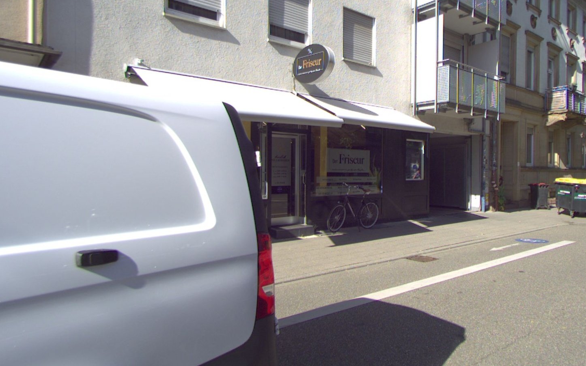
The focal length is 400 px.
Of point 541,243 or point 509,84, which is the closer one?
point 541,243

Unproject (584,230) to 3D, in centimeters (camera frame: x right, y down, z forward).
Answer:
(793, 126, 1034)

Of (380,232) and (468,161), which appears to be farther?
(468,161)

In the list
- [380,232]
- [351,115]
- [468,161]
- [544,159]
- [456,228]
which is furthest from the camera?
[544,159]

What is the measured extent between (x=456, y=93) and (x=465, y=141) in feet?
15.7

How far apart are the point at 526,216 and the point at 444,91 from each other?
534 centimetres

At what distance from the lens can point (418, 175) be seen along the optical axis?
12261 millimetres

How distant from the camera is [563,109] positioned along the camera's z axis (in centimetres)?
1655

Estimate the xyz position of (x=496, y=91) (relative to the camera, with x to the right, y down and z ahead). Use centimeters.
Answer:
(644, -276, 1212)

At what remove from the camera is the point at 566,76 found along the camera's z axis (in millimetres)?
18600

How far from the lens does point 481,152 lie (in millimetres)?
14287

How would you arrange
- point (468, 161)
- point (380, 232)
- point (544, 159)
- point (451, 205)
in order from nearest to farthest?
1. point (380, 232)
2. point (468, 161)
3. point (451, 205)
4. point (544, 159)

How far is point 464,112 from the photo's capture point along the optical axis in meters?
12.5

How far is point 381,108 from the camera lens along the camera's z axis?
10.4m

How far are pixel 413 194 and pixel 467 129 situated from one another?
145 inches

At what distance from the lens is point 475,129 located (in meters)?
13.7

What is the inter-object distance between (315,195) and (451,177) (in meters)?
7.78

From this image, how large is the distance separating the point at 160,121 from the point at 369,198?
908 cm

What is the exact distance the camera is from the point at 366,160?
1076 centimetres

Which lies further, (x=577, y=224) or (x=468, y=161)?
(x=468, y=161)

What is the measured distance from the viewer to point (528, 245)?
831 cm

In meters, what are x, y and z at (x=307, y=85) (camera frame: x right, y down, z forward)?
(0.37, -2.24, 9.49)

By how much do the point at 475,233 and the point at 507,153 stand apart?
26.7 feet
